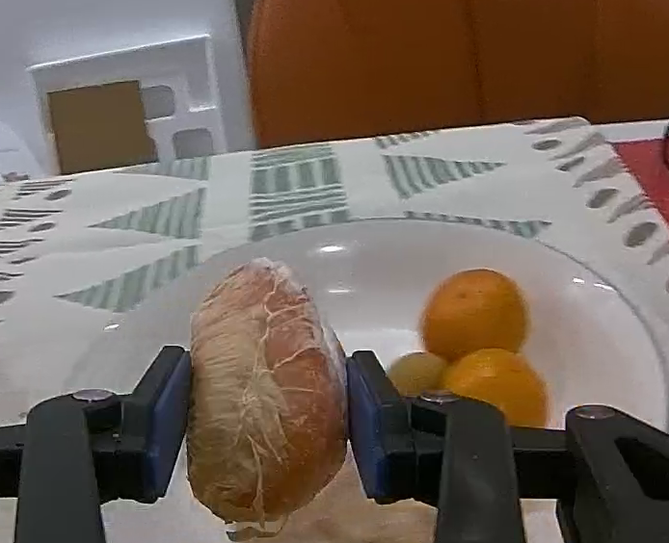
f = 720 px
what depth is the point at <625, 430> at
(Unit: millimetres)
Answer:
86
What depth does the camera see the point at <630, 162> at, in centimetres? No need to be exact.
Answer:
43
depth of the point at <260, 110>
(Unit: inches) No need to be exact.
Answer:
25
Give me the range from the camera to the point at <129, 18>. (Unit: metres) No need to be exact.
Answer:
1.59
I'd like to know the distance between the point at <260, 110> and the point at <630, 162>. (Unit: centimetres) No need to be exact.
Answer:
34
